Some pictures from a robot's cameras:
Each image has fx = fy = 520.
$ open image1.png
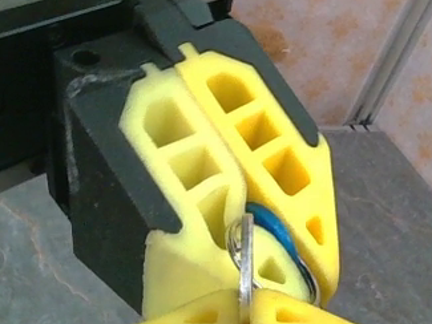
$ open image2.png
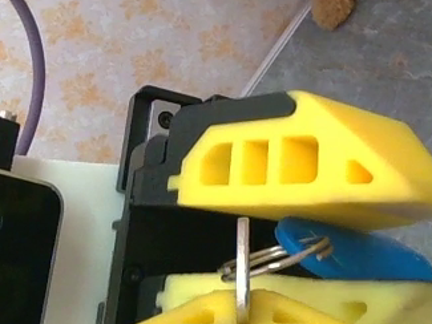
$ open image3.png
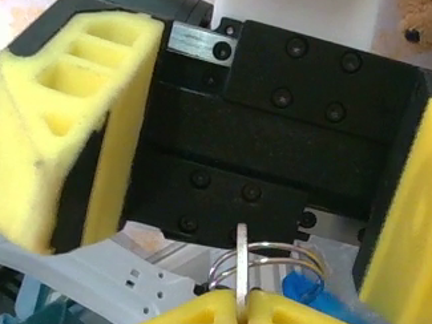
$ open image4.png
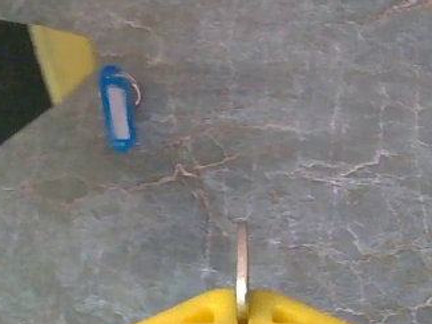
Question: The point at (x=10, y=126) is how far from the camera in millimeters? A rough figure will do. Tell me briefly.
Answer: About 217 millimetres.

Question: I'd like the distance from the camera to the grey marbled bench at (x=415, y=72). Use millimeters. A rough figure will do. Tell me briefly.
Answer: 208 millimetres from the camera.

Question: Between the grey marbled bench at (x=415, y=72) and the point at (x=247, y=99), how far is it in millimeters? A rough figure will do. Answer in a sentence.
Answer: They're about 81 millimetres apart.

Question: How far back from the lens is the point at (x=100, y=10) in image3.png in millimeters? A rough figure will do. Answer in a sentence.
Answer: It's roughly 124 millimetres from the lens.

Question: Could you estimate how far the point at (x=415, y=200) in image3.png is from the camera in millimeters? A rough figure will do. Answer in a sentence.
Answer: The depth is 119 millimetres.

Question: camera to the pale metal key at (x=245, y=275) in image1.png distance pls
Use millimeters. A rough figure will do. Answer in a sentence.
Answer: That's 85 millimetres.

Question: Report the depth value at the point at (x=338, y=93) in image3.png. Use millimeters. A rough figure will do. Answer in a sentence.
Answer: It's roughly 145 millimetres from the lens.

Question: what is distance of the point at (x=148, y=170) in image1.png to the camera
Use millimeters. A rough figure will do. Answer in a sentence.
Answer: It's roughly 106 millimetres from the lens.

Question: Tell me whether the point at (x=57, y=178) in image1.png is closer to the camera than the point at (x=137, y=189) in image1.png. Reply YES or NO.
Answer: NO

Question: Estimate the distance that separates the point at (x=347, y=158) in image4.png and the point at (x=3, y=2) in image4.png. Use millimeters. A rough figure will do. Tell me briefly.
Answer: About 307 millimetres, straight-line.

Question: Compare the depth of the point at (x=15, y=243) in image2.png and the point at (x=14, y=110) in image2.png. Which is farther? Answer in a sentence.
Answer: The farther one is the point at (x=14, y=110) in image2.png.

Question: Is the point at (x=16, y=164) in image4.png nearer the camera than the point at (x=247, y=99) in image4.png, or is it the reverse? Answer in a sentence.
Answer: It looks like the point at (x=247, y=99) in image4.png is nearer.

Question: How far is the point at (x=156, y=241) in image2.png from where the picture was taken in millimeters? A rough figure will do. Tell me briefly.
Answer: Close to 148 millimetres.

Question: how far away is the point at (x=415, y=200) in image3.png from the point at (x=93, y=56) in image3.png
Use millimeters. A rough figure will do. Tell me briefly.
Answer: About 79 millimetres apart.

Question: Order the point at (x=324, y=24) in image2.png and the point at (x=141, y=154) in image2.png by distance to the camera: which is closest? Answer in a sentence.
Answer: Pretty sure it's the point at (x=141, y=154) in image2.png.

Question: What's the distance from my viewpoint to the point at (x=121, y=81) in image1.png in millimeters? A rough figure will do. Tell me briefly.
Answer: Close to 113 millimetres.

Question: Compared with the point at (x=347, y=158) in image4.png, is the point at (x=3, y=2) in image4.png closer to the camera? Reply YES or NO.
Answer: NO

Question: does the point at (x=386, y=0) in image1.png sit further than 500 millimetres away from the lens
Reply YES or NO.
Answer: YES

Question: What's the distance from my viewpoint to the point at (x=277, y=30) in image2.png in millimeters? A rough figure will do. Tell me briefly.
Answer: Roughly 720 millimetres.

